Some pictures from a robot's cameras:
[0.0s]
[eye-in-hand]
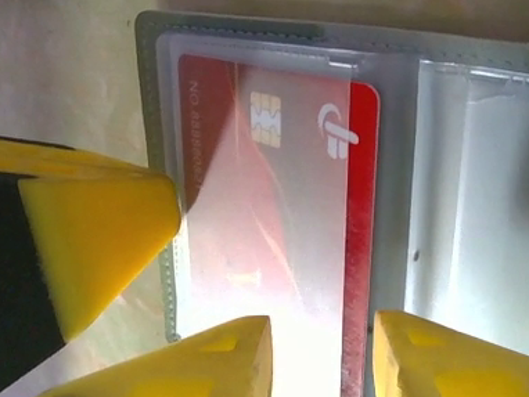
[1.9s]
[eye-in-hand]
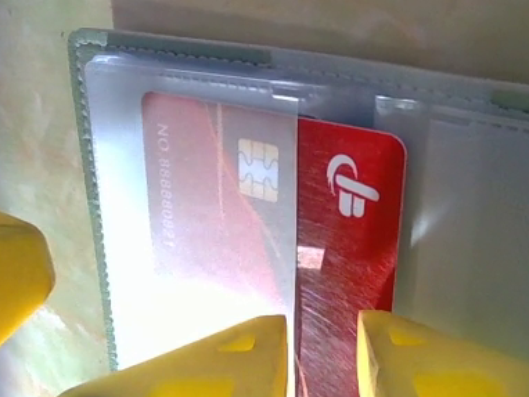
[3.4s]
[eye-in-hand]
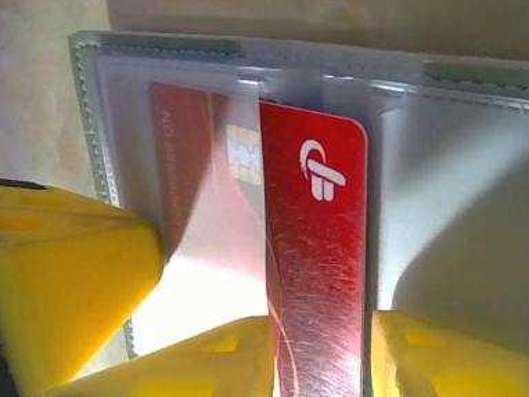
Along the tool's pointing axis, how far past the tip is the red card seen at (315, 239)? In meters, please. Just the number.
0.013

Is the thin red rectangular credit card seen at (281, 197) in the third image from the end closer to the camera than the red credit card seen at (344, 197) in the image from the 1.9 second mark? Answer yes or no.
No.

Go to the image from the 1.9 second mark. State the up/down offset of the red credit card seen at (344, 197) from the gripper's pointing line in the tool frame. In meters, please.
up: 0.021

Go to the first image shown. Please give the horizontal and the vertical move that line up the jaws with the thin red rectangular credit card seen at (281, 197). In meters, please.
left: 0.008; up: 0.010

